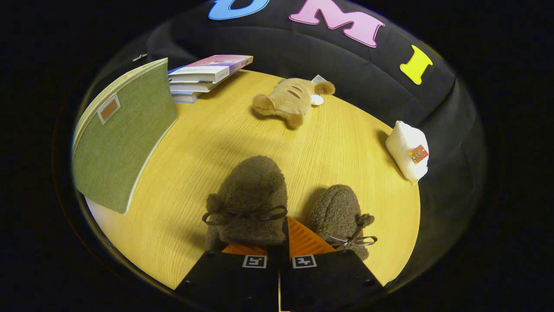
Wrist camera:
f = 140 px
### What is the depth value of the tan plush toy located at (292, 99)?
That's 0.27 metres.

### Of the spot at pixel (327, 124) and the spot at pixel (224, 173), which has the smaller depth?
The spot at pixel (224, 173) is closer to the camera.

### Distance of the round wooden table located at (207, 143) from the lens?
Roughly 0.24 metres from the viewpoint.

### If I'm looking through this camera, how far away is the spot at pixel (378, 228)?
It's roughly 0.22 metres from the lens.

